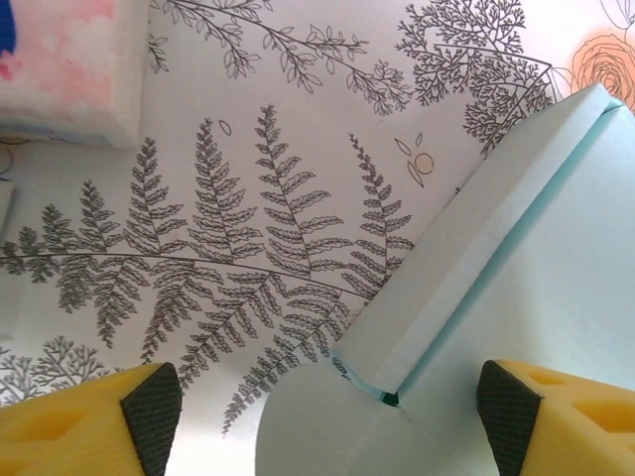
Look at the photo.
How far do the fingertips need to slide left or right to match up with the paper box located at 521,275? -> 0.052 metres to the right.
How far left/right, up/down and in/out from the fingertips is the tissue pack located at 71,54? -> 0.057 metres to the left, 0.072 metres up and 0.024 metres forward.
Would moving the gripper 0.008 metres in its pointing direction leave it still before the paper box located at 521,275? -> Yes.
